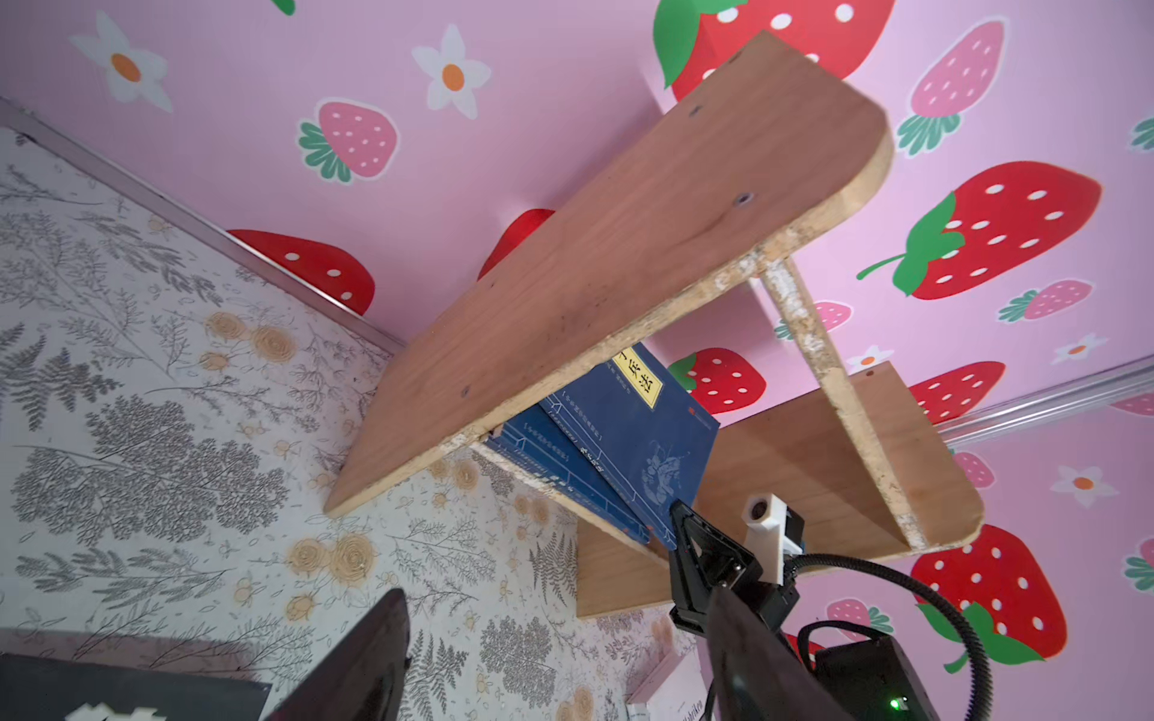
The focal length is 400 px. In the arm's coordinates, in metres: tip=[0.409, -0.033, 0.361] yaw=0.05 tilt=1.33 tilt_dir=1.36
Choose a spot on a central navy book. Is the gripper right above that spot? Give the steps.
Central navy book: at (639, 426)
Spot straight below the gripper: below the image
Error right in the image ≈ 0.181 m
Error up in the image ≈ 0.183 m
Image right, in the arm's axes = (cos(yaw), sin(yaw)) = (cos(0.05), sin(0.05)) = (0.999, 0.050)
Image up, in the arm's axes = (-sin(yaw), cos(yaw)) = (-0.050, 0.999)
Move = error right * image right + error up * image up = 0.181 * (0.999, 0.050) + 0.183 * (-0.050, 0.999) = (0.172, 0.192) m
New position = tip + move = (0.409, -0.033) + (0.172, 0.192) = (0.581, 0.159) m
Distance to move = sqrt(0.172^2 + 0.192^2) = 0.258 m
Lined up (within 0.02 m)? 0.258 >= 0.02, so no
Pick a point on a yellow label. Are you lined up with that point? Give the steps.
Yellow label: at (647, 386)
Spot straight below the gripper: below the image
Error right in the image ≈ 0.184 m
Error up in the image ≈ 0.221 m
Image right, in the arm's axes = (cos(yaw), sin(yaw)) = (cos(0.05), sin(0.05)) = (0.999, 0.050)
Image up, in the arm's axes = (-sin(yaw), cos(yaw)) = (-0.050, 0.999)
Move = error right * image right + error up * image up = 0.184 * (0.999, 0.050) + 0.221 * (-0.050, 0.999) = (0.173, 0.230) m
New position = tip + move = (0.409, -0.033) + (0.173, 0.230) = (0.582, 0.197) m
Distance to move = sqrt(0.173^2 + 0.230^2) = 0.288 m
Lined up (within 0.02 m)? 0.288 >= 0.02, so no
